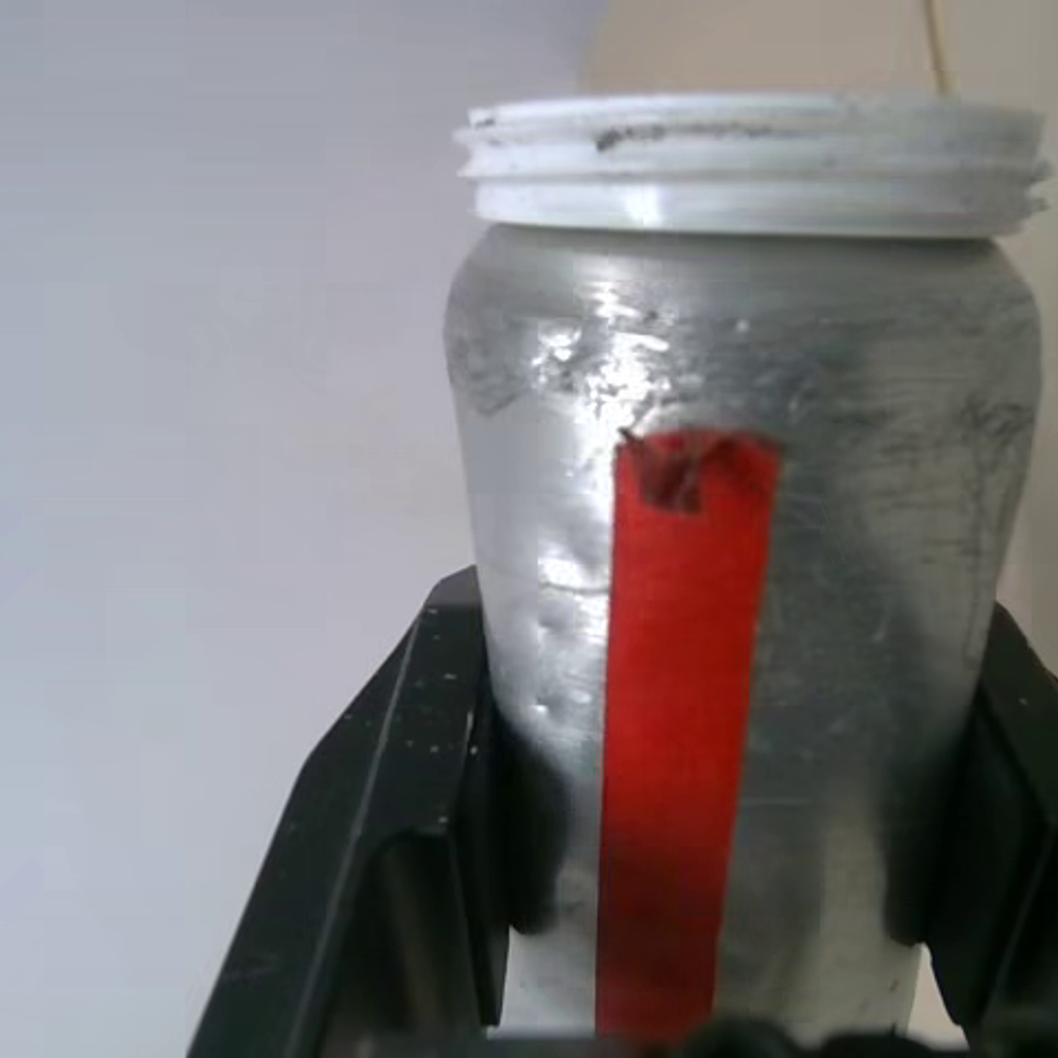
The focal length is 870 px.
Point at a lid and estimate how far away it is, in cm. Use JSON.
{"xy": [913, 166], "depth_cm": 5.4}
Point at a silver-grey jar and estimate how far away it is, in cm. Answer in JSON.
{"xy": [880, 358], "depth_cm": 5.5}
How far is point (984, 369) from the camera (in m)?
0.057
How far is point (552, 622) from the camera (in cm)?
6.1
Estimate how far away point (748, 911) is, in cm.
6.5
